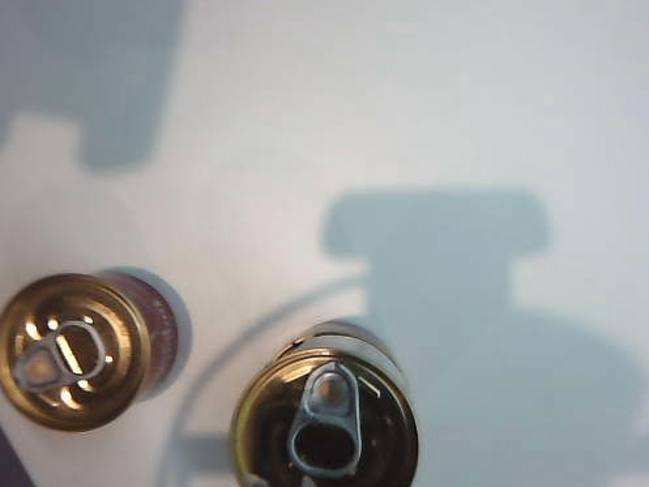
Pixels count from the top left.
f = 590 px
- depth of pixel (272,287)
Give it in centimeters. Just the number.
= 23.9
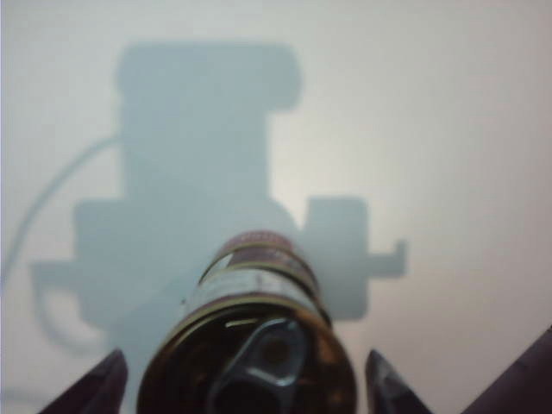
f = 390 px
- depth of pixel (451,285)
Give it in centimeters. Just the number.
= 20.7
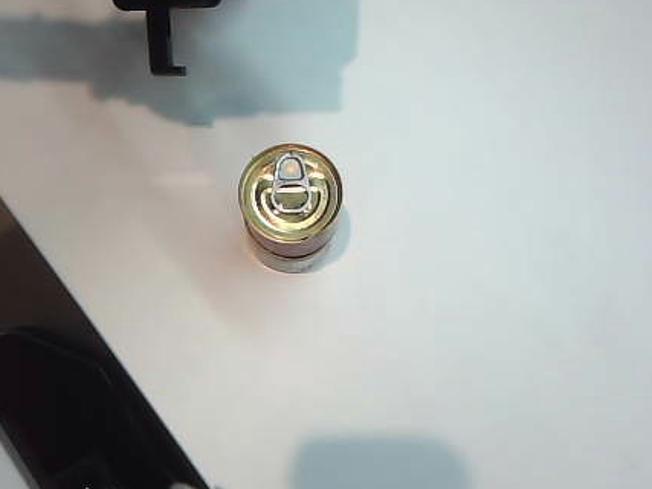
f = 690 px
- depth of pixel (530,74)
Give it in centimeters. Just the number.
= 46.5
